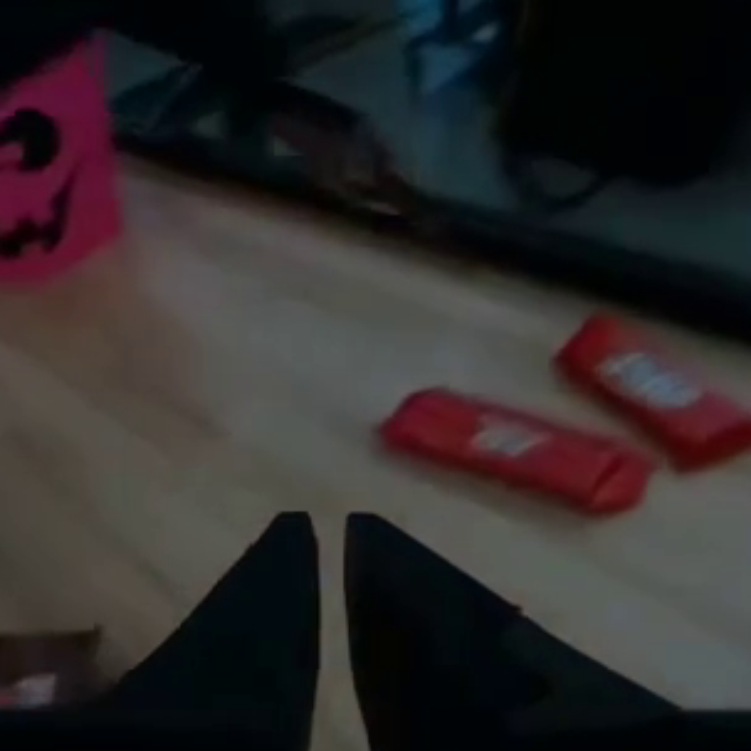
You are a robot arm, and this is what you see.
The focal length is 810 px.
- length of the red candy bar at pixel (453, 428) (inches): 3
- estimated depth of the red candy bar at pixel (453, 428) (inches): 11
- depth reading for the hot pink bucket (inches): 16
